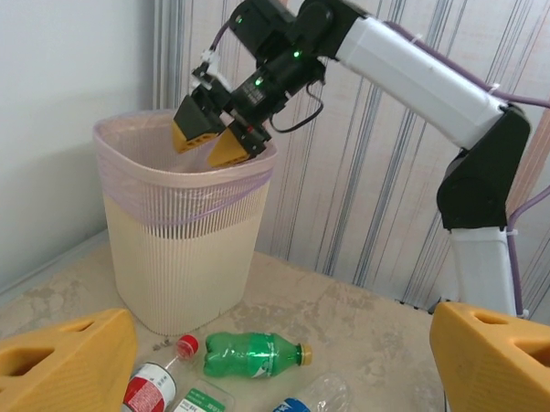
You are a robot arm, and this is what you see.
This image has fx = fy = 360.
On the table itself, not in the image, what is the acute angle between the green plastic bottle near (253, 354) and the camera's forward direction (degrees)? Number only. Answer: 82
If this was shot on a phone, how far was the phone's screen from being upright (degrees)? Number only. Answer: 27
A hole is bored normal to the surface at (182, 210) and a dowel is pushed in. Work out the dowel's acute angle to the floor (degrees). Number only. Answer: 8
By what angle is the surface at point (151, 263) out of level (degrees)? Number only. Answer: 85
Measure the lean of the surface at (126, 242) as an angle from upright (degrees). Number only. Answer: 5
